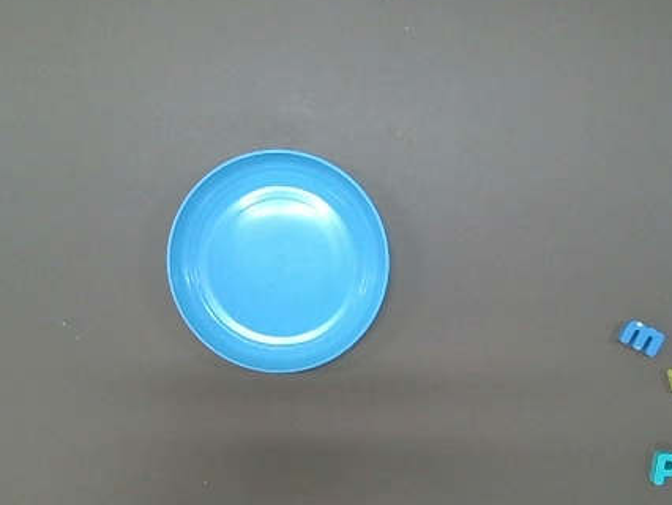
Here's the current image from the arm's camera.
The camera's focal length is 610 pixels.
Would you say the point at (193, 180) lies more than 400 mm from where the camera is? yes
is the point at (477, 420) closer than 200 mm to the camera no
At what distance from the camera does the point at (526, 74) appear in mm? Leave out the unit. 563
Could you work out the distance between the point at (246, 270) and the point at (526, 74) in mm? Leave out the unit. 307
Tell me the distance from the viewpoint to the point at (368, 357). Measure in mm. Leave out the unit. 570
